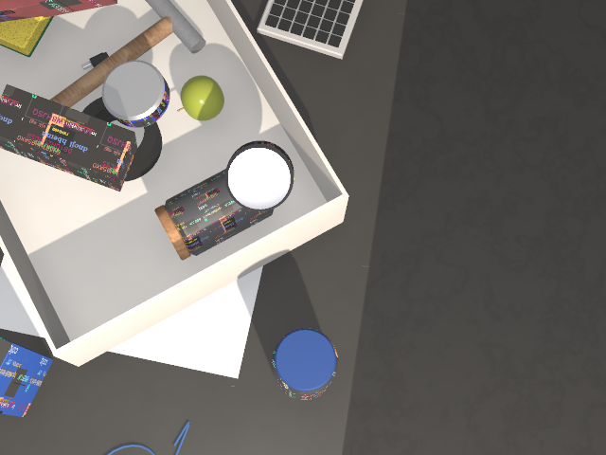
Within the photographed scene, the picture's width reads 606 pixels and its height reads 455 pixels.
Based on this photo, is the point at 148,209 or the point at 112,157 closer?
the point at 112,157

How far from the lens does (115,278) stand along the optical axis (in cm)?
113.9

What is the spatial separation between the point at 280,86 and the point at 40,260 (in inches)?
15.68

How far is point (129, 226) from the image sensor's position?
115.8 cm

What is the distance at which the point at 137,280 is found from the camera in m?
1.139

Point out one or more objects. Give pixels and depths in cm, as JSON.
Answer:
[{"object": "hammer", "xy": [135, 50], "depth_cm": 120.1}]

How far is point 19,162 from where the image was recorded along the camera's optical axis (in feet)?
3.870

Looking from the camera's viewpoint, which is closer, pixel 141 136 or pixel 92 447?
pixel 92 447

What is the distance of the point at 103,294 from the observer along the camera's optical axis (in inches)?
44.62

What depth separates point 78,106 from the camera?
47.34 inches

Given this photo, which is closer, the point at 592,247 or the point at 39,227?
the point at 39,227

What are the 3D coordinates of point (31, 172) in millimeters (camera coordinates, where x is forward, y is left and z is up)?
(1176, 375, 75)

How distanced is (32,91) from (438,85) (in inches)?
48.55

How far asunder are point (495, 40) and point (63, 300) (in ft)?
4.871

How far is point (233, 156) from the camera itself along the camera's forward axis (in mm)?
1041

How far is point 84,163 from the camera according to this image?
1.030 meters

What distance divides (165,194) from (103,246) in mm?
109

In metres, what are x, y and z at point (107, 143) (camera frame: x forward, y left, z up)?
(1.037, 0.238, 0.102)
